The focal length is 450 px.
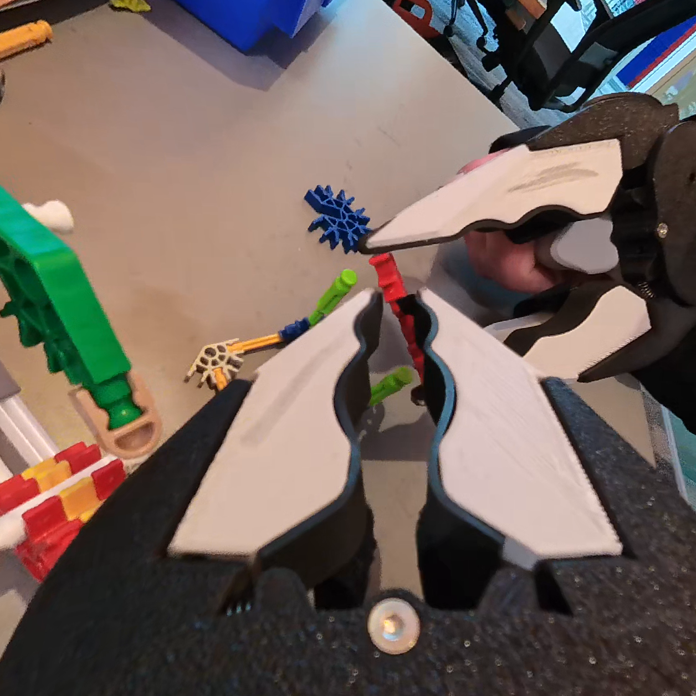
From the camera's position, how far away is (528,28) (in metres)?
1.38

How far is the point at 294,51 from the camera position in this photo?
11.15 inches

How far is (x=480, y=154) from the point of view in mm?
360

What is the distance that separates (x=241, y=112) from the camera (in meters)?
0.23

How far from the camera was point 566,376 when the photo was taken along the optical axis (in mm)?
157

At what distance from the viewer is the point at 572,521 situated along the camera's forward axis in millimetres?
63

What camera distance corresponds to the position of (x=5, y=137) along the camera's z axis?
0.547 ft

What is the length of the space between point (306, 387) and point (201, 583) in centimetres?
4.1

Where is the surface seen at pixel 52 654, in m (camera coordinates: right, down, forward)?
(-0.034, 0.036, 0.058)

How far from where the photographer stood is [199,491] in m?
0.07

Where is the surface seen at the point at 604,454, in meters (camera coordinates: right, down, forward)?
(0.045, 0.019, 0.073)

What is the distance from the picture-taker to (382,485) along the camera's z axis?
0.18m

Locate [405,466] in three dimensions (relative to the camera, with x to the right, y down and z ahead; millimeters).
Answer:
(26, 50, 185)
